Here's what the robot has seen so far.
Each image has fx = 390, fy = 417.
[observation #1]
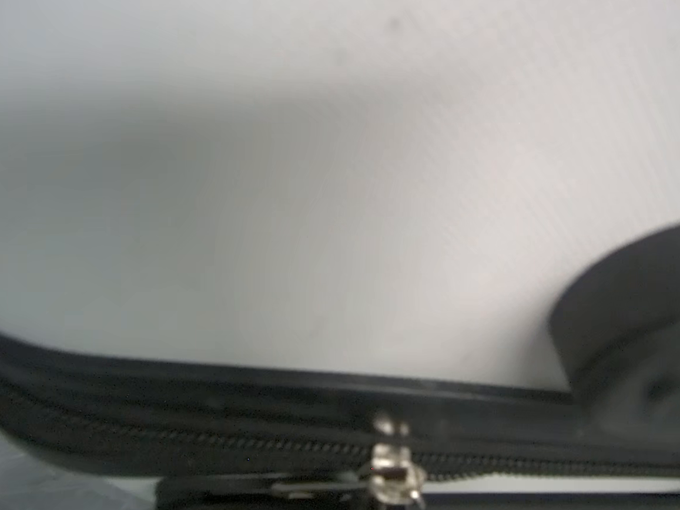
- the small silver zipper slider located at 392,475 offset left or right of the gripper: right 2mm
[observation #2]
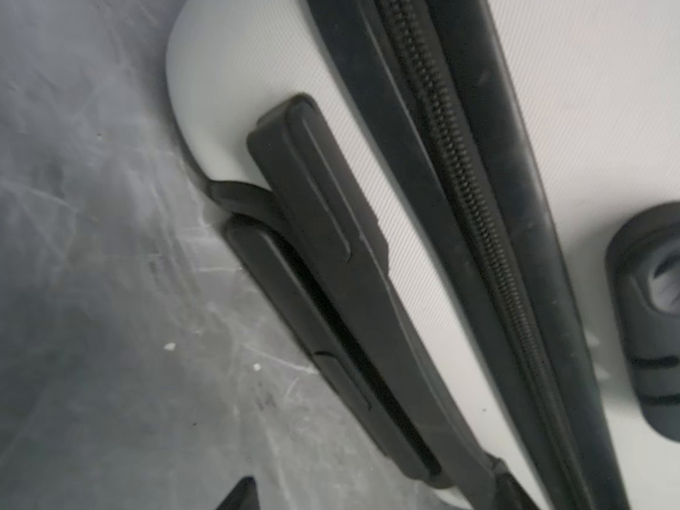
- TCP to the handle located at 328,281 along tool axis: 70mm
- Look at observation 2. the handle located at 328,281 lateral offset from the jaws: left 20mm
